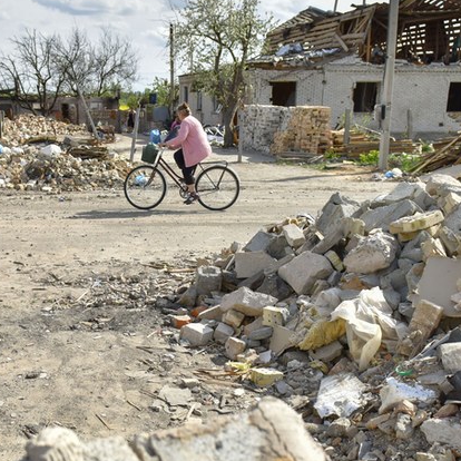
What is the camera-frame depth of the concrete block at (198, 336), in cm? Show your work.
Edge pixels: (179, 334), (212, 334)
Actual size parallel to the image plane ≈ 28.0 cm
Size in pixels = 212 - 179 = 33 px
Focal length ≈ 690 px
Depth = focal length * actual size / size in pixels = 690 * 28.0 / 33 = 585.5 cm
